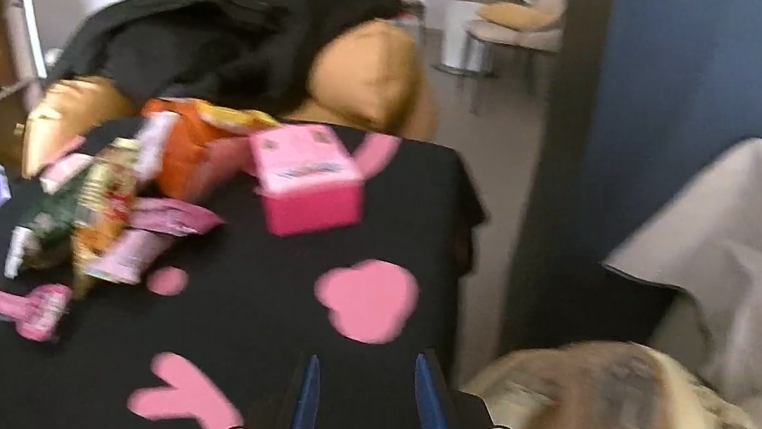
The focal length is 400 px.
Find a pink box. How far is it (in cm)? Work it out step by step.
Position in the image: (313, 184)
Edges: (259, 186), (356, 167)
Size in the image = sqrt((356 - 259)**2 + (186 - 167)**2) = 99 px
True size ~ 7.9 cm
Distance from the camera = focal length * true size / size in the image = 400 * 7.9 / 99 = 31.9 cm
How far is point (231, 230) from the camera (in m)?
0.325
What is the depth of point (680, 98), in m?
0.249
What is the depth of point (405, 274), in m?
0.295
